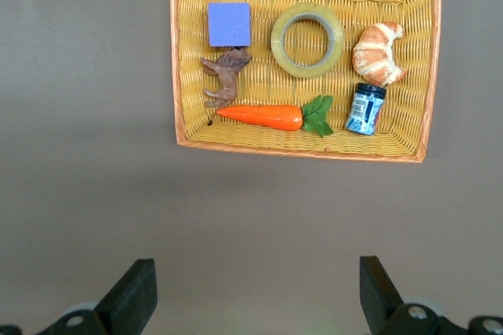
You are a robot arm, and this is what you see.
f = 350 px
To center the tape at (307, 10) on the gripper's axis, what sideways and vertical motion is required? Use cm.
Move 5.2 centimetres to the right and 20.5 centimetres up.
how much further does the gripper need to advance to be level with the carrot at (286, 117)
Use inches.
16.1 inches ahead.
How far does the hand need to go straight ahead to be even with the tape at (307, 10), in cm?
37.4 centimetres or so.
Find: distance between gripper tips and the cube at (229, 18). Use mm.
412 millimetres away.
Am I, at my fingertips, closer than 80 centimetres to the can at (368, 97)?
Yes
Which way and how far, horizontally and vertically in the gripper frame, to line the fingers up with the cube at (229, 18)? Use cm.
To center the cube at (229, 18) on the tool axis, the gripper moves 6.2 centimetres to the left and 19.0 centimetres up.
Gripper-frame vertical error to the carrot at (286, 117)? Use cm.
Move the gripper 4.4 centimetres up.
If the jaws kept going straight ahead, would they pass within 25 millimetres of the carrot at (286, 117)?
No
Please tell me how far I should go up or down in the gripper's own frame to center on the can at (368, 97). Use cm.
For the arm to point straight at the can at (368, 97), its up/down shift in the end effector's frame is 7.7 centimetres up.
